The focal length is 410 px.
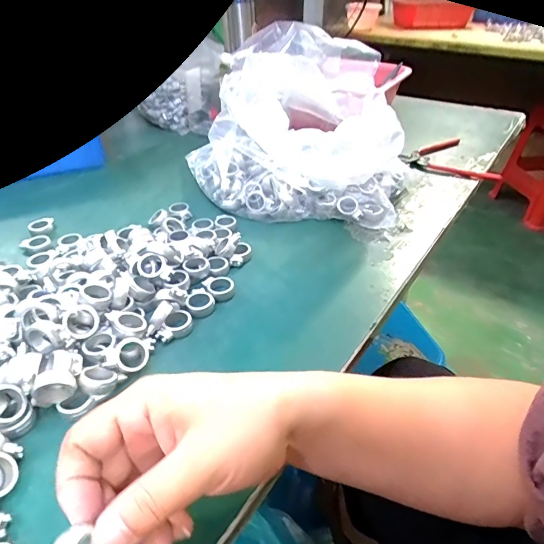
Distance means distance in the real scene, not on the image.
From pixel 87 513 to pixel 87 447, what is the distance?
0.027 m

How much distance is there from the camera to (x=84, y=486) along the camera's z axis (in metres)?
0.182

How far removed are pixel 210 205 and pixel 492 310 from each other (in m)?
1.232

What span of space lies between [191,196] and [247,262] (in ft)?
0.567

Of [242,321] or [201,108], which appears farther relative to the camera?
[201,108]

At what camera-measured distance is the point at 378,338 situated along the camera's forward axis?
679 mm

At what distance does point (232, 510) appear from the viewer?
0.241m

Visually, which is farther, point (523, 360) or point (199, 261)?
point (523, 360)

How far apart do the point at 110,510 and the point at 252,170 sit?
1.363ft

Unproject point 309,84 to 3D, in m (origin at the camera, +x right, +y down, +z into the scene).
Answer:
(0.050, -0.252, 0.548)

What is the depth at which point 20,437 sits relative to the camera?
273 mm

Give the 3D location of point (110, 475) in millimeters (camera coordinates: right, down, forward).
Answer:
(-79, 100, 200)

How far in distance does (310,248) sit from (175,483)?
1.004 feet

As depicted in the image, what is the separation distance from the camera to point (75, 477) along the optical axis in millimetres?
183

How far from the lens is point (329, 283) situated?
40.3 cm

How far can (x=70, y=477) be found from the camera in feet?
0.597

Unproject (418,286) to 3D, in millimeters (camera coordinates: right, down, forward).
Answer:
(497, 48, 1391)

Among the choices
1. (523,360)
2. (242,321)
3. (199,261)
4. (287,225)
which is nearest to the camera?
(242,321)

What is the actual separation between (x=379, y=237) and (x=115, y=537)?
1.223 ft

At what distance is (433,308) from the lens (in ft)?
4.480

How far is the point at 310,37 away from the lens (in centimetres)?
65.7

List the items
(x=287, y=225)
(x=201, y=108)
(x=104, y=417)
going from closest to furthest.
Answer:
(x=104, y=417), (x=287, y=225), (x=201, y=108)
